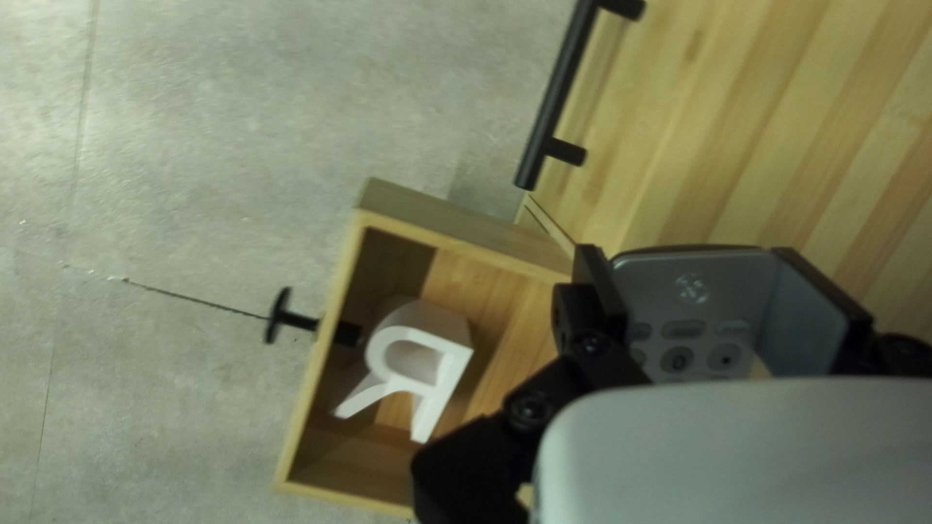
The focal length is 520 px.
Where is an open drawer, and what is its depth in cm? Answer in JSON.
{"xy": [442, 219], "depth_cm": 24.7}
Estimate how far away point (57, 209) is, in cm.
34.9
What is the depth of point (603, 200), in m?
0.25
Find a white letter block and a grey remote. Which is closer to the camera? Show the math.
White letter block: pixel (447, 378), depth ≈ 27.4 cm
Grey remote: pixel (679, 334), depth ≈ 15.5 cm
Depths: 15.5 < 27.4
Answer: grey remote
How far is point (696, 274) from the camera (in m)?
0.15
